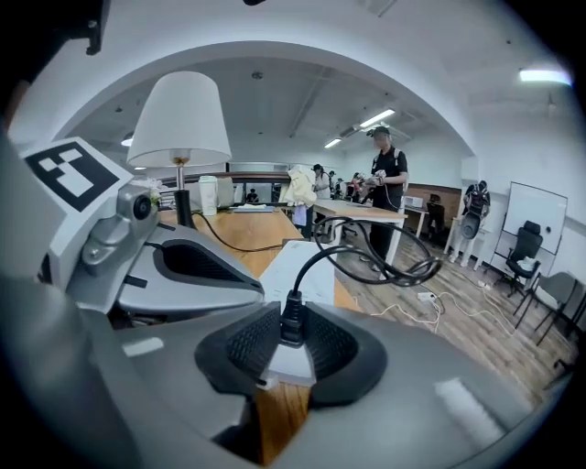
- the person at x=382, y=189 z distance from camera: 139.2 centimetres
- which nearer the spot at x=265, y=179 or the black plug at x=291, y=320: The black plug at x=291, y=320
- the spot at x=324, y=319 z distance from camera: 7.9 centimetres
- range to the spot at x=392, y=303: 102.0 centimetres
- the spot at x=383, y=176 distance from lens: 121.1 centimetres
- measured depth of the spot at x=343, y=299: 16.8 centimetres
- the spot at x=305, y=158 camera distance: 519.2 centimetres
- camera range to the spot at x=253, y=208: 75.4 centimetres
